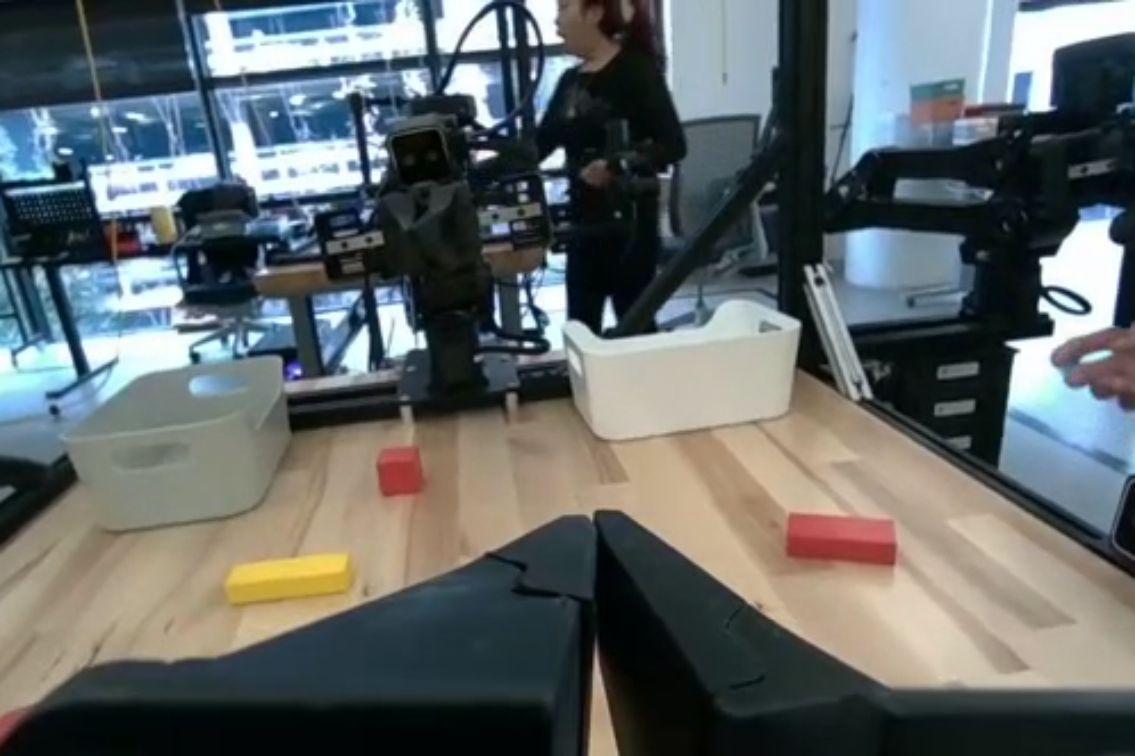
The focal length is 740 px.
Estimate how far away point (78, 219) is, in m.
3.638
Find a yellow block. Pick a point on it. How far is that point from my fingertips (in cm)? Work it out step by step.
Where the fingertips would meet: pixel (586, 546), depth ≈ 11.0 cm
Yellow block: pixel (311, 577), depth ≈ 45.4 cm
Ahead = object depth - fingertip depth = 45.4 - 11.0 = 34.4 cm
Right of the fingertips ≈ -13.8 cm
Down from the fingertips ≈ 8.0 cm
Distance = √(ahead² + right² + down²) = √(34.4² + (-13.8)² + 8.0²) = 37.9 cm
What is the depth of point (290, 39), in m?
3.652
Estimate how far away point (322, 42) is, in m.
3.667
